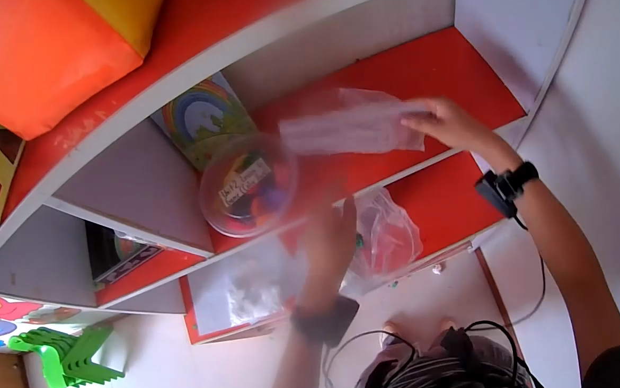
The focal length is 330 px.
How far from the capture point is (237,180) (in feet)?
1.654

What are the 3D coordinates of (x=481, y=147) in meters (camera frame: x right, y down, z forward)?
(0.208, -0.058, 0.354)

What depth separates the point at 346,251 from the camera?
1.217ft

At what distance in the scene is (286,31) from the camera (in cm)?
20.5

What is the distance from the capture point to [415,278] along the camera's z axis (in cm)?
134.2

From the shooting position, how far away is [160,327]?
1791mm

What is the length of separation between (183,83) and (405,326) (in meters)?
1.331

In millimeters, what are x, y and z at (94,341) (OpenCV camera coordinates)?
(-1544, 1010, 1755)

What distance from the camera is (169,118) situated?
0.525 m

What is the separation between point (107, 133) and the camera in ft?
0.741

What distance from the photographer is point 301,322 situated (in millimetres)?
369

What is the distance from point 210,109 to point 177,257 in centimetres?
28.6

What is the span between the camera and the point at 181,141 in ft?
1.877

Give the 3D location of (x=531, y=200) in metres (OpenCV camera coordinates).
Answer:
(0.257, 0.005, 0.316)
